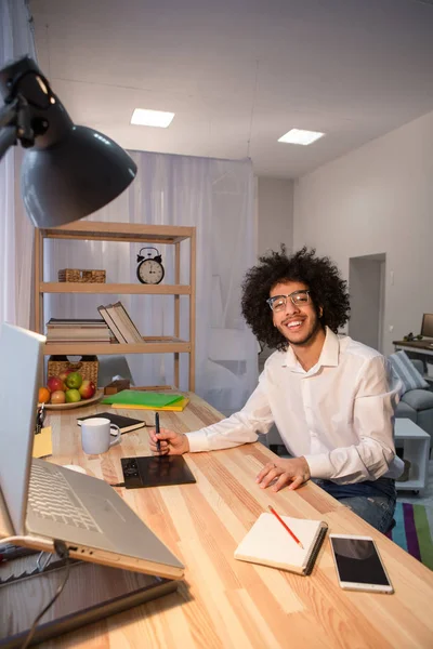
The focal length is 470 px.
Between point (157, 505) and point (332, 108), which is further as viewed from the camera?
point (332, 108)

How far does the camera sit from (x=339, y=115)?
4723 mm

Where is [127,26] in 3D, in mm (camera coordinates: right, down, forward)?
(-608, -2029, 3184)

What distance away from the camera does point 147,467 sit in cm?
122

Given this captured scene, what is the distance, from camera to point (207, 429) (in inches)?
54.9

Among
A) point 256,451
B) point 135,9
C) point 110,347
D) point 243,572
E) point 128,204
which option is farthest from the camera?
point 128,204

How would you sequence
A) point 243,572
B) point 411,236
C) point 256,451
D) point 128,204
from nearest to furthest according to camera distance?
point 243,572
point 256,451
point 128,204
point 411,236

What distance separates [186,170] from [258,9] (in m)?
1.52

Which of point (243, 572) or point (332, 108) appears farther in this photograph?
point (332, 108)

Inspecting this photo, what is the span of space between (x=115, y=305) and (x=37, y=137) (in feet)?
5.81

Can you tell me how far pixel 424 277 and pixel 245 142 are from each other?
2532mm

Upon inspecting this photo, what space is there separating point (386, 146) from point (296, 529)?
534cm

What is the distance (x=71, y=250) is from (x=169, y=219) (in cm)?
92

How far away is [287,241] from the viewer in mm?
7363

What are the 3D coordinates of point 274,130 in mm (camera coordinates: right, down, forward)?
(632, -2120, 5105)

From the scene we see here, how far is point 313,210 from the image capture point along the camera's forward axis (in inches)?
269

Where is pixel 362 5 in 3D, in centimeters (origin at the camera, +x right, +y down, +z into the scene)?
(92, -201, 296)

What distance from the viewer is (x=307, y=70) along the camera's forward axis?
3781mm

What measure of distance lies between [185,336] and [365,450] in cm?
293

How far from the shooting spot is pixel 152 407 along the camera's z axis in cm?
190

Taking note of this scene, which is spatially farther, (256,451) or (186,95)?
(186,95)

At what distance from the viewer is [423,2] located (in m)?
2.92

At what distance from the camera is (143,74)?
382 centimetres
